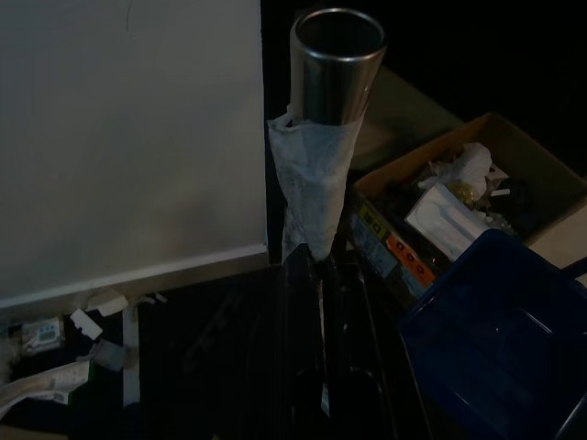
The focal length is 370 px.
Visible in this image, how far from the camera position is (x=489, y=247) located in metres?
0.580

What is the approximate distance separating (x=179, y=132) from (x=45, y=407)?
56.0cm

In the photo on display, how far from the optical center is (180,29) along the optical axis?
34.9 cm

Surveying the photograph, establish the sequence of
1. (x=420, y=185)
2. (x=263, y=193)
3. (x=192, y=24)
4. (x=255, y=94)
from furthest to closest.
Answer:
(x=420, y=185)
(x=263, y=193)
(x=255, y=94)
(x=192, y=24)

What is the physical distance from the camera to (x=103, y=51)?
1.127 ft

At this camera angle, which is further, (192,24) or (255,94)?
(255,94)

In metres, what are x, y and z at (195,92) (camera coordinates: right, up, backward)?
(-0.111, 0.146, -0.411)

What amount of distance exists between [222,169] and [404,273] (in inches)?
16.61

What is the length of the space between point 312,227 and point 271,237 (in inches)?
25.46

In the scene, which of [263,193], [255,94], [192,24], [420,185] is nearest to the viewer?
[192,24]

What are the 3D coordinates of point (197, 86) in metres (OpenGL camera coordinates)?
(-0.107, 0.150, -0.405)

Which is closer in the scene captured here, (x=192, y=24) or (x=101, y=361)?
(x=192, y=24)

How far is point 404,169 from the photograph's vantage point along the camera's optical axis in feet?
2.770

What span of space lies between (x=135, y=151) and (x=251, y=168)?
16.3cm

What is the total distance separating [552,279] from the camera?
0.544m

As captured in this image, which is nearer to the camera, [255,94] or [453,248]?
[255,94]

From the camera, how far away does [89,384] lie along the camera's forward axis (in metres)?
0.663

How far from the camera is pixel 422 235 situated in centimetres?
72.9

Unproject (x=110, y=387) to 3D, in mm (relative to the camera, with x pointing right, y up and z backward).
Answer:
(-337, -303, -666)

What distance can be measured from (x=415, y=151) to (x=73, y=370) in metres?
0.809

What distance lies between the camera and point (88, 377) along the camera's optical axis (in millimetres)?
659

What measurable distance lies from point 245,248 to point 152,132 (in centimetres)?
35.7

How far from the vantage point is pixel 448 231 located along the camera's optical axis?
0.732 meters
